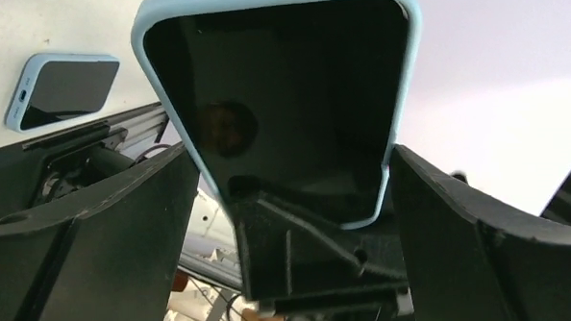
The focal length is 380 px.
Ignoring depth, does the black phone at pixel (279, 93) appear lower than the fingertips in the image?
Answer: no
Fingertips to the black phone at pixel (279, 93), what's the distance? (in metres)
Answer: 0.044
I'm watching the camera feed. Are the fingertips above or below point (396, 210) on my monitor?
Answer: above
